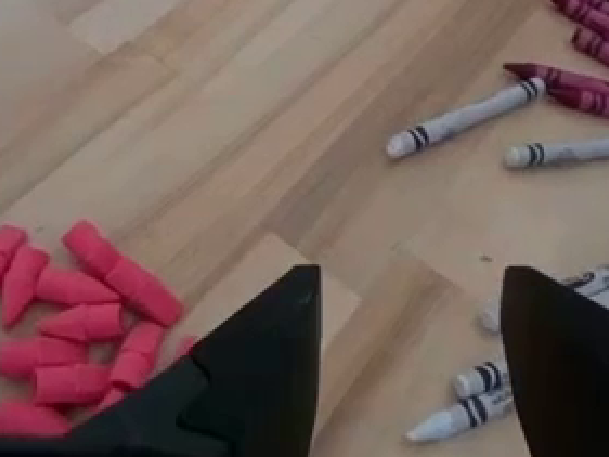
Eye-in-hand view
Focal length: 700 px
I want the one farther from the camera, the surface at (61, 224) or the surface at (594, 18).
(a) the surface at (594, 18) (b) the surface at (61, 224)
(a) the surface at (594, 18)
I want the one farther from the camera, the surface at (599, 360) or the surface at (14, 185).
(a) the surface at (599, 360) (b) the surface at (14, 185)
(b) the surface at (14, 185)
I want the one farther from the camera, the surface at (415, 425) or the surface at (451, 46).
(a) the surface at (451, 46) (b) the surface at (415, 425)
(a) the surface at (451, 46)
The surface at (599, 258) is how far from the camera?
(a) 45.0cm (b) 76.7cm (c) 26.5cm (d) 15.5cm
(c) 26.5cm
